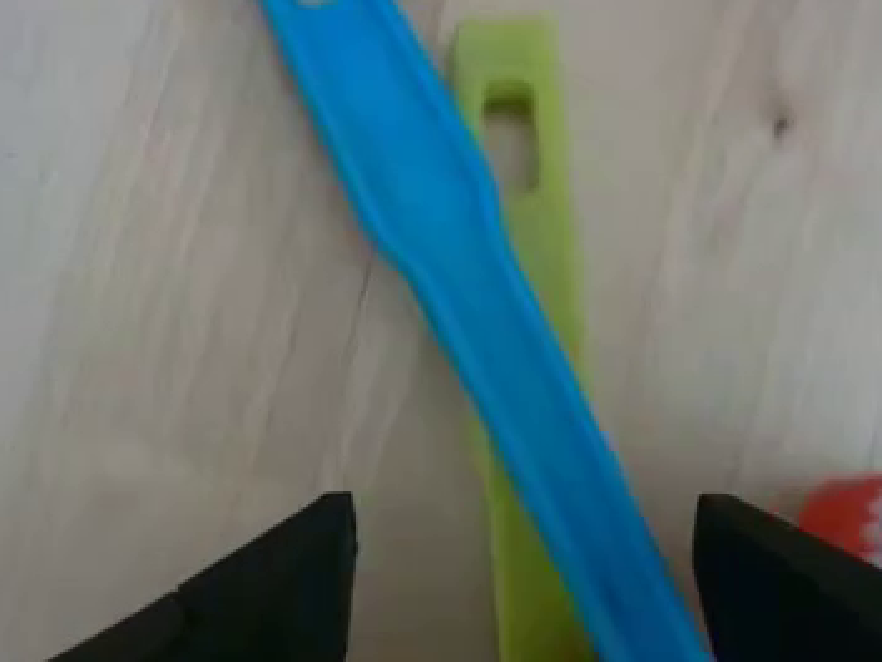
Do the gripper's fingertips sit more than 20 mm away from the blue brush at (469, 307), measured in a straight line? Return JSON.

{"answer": true}

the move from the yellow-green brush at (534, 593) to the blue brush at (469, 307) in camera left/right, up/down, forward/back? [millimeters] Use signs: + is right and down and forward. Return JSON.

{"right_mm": -10, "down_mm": -45, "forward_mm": 2}

